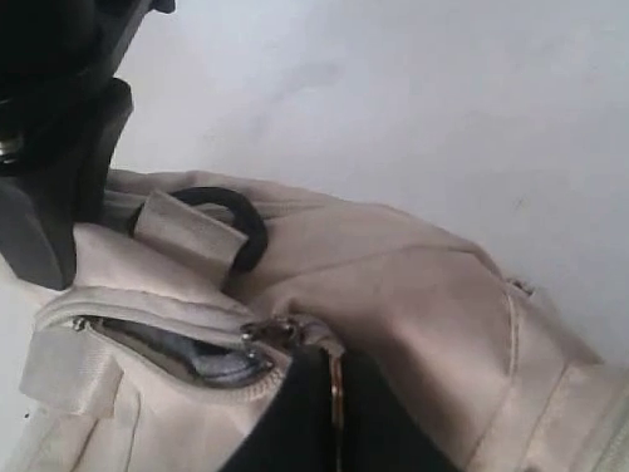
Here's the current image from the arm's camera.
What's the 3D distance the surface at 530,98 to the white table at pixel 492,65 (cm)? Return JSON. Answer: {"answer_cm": 4.5}
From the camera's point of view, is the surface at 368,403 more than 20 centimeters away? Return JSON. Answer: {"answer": false}
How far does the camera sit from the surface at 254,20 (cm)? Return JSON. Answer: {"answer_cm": 61.0}
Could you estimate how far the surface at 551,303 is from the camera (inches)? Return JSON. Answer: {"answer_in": 13.4}
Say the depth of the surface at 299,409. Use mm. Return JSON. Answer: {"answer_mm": 91}
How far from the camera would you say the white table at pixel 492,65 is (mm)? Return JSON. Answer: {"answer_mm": 444}
